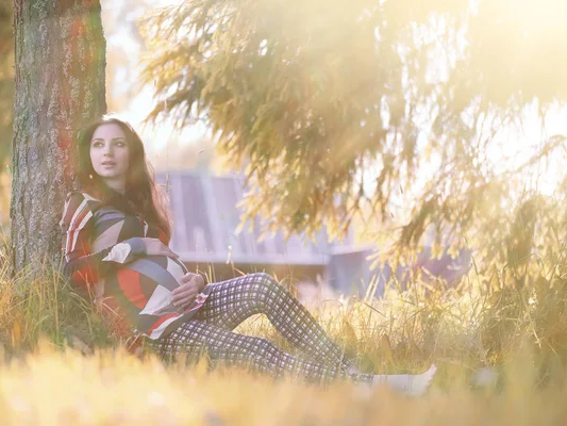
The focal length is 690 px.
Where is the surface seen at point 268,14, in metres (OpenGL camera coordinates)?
(-0.10, 1.27, -4.42)

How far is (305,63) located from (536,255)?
72.1 inches

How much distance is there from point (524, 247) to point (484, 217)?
0.40 metres

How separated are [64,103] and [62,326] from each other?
1.23 meters

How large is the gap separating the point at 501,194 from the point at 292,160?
1.48 metres

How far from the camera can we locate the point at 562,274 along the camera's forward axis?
327 cm

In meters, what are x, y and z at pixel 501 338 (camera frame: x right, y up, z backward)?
(1.01, -0.58, -3.21)

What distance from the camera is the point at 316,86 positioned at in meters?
4.42

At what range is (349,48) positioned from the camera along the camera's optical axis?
438 cm

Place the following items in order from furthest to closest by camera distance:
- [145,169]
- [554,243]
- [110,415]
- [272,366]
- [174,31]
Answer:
[174,31]
[554,243]
[145,169]
[272,366]
[110,415]

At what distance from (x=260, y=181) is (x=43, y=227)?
210 cm

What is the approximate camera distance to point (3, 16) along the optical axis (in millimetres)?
9511

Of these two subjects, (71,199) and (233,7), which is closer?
(71,199)

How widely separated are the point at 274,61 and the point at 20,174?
181 cm

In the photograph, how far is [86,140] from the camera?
335 cm

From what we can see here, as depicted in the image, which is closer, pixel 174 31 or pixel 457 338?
pixel 457 338

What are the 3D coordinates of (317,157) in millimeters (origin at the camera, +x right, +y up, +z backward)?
(246, 404, -5007)

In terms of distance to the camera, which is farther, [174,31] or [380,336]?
[174,31]

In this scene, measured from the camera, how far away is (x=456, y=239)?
16.5ft

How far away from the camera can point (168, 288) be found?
2.95 m

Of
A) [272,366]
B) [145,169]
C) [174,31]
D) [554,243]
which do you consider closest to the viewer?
[272,366]

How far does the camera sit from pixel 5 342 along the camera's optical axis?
2794 mm

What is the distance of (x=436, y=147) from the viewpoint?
4.80 meters
